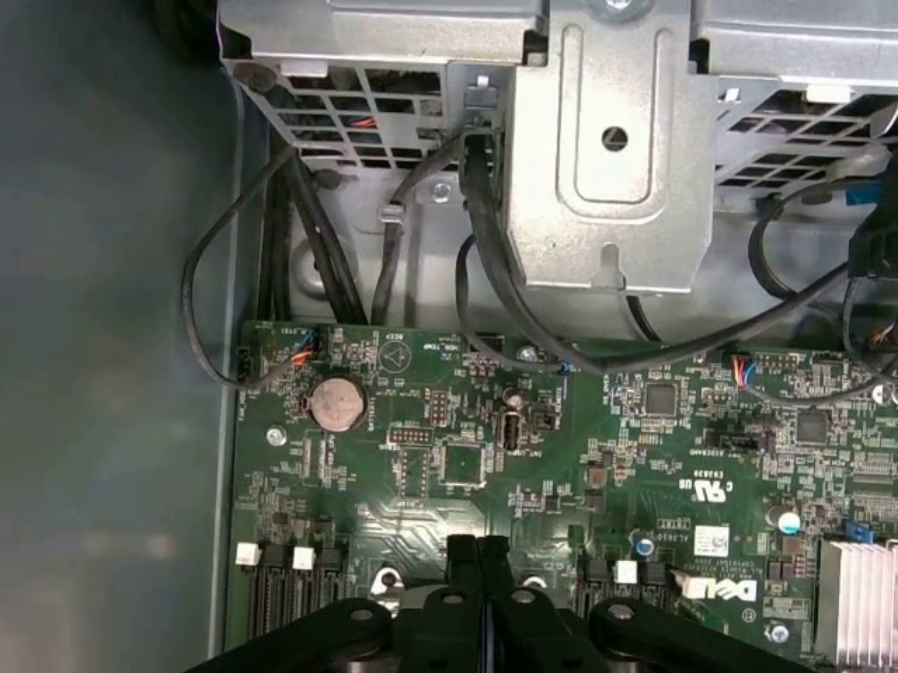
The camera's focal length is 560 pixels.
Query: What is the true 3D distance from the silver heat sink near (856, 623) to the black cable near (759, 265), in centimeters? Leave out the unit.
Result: 13.5
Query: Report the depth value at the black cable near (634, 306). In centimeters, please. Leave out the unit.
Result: 21.5
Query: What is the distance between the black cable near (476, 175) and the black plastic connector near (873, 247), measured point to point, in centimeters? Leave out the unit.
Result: 11.7
